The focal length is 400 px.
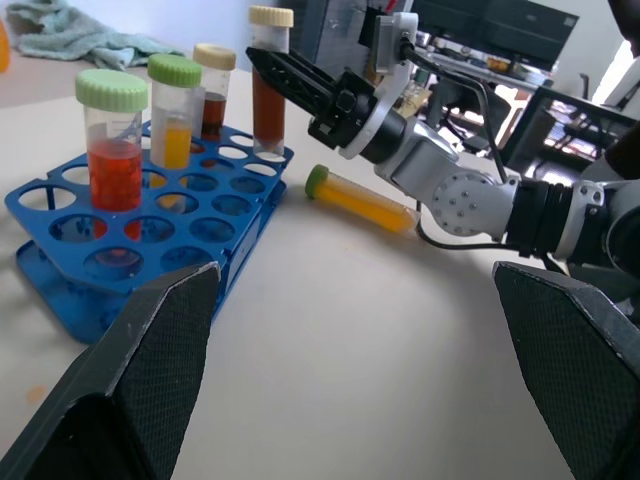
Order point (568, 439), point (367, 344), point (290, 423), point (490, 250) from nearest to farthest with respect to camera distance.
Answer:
point (568, 439) → point (290, 423) → point (367, 344) → point (490, 250)

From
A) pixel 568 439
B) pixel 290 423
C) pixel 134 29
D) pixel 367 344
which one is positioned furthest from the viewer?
pixel 134 29

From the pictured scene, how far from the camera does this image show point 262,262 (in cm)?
30.2

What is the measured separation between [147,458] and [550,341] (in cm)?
7.6

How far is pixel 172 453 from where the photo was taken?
0.232 feet

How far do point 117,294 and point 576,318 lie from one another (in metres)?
0.19

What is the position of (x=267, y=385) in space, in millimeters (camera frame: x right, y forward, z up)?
(-28, 214, -78)

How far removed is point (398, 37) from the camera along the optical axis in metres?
0.29

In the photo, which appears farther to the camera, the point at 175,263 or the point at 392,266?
the point at 392,266

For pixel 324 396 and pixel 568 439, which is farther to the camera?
pixel 324 396

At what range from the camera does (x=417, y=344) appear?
0.886 ft

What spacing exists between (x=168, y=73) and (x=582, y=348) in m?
0.27

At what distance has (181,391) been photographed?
7.6cm

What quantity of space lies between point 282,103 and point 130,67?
1.424ft

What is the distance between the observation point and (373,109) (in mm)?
317

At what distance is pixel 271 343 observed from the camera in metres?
0.24

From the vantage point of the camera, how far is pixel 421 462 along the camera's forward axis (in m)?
0.20

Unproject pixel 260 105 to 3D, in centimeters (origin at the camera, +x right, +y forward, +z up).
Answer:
(-4.9, 33.1, 11.5)

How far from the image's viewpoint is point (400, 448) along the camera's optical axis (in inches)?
7.98

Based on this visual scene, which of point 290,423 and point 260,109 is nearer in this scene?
point 290,423

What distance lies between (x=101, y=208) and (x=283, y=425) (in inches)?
6.40

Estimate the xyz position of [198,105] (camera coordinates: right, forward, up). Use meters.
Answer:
(-0.103, 0.338, 0.118)

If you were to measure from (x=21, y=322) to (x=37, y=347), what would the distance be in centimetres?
2.1
